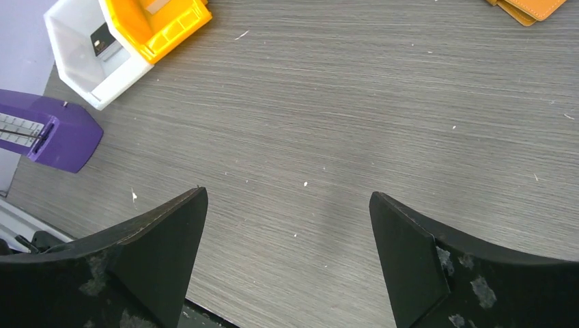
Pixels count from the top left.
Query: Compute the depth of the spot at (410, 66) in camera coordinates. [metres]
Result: It's about 0.337 metres away.
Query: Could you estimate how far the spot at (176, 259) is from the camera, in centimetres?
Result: 11.5 centimetres, roughly.
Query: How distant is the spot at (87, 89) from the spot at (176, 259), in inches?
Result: The distance is about 18.4 inches.
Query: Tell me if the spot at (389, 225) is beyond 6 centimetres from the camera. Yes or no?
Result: Yes
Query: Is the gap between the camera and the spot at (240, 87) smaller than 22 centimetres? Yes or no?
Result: No
